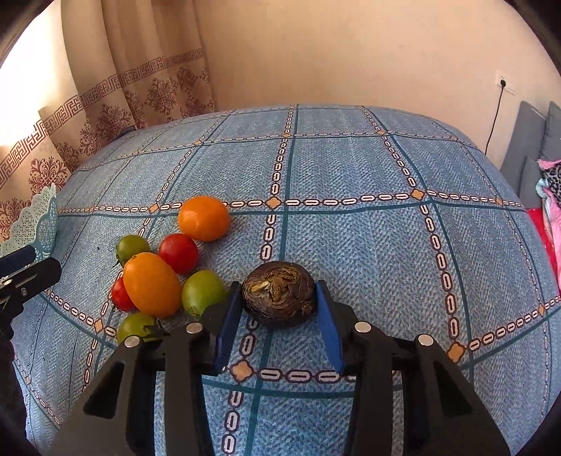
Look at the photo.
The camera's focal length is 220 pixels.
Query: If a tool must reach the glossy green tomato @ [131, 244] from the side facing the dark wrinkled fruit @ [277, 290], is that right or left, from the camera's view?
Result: Right.
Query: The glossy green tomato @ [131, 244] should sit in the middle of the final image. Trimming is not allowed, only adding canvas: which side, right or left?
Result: Left.
